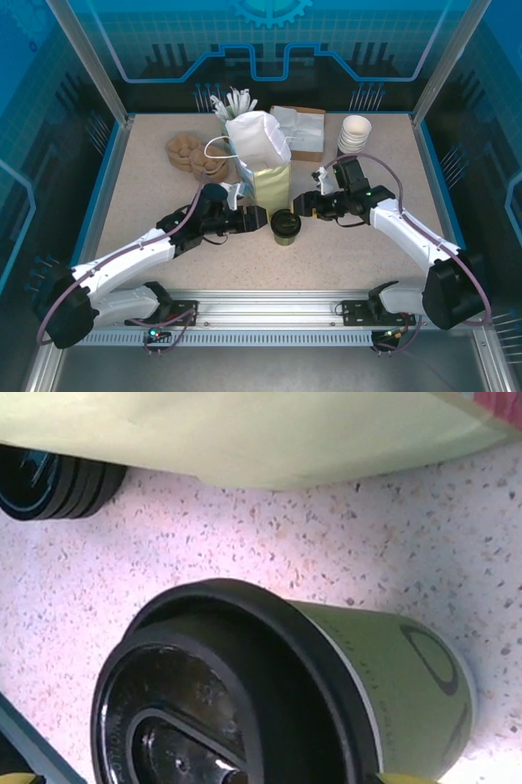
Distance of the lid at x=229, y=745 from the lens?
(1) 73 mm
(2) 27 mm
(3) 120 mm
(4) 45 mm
3
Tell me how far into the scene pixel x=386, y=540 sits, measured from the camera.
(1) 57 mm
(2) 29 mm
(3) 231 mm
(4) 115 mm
3
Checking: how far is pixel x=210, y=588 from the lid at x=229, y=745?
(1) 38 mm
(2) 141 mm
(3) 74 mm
1
